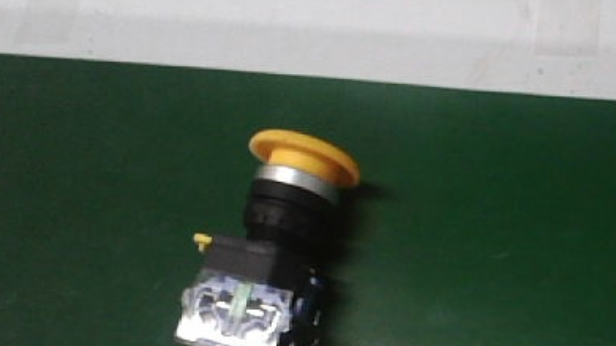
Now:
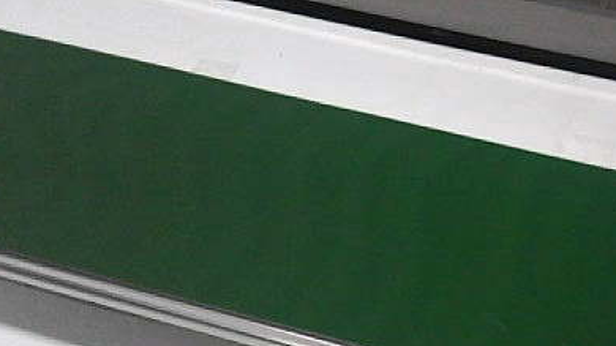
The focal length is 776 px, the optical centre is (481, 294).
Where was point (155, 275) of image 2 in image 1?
out of view
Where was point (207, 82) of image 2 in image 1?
[20, 66]
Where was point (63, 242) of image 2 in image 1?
out of view
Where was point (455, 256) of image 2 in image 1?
[393, 292]
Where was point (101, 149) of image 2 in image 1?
out of view
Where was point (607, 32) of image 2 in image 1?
out of view
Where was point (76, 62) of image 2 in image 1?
out of view
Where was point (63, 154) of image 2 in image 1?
out of view
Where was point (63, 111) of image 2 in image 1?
out of view
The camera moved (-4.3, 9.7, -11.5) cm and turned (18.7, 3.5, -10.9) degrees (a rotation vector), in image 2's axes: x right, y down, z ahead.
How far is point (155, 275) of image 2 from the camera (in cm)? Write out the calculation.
In image 1: out of view, so can't triangulate
Depth by eye ≈ 35.6 cm
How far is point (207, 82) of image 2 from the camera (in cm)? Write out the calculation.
In image 1: (20, 66)
Lens distortion: small
Without the rotation = (20, 66) rotated by (-18.7, -3.5, 10.9) degrees = (10, 236)
Disparity in x = 10 - 207 = -197 px
Pixels from centre = 10 - 481 = -471 px
Depth = (focal length · move right - pixels from centre · move ahead) / disparity = (776 · (-4.3) - (-471) · (-11.5)) / (-197) = (-3336.8 - 5416.5) / (-197) = -8753.3 / (-197) = 44.4 cm
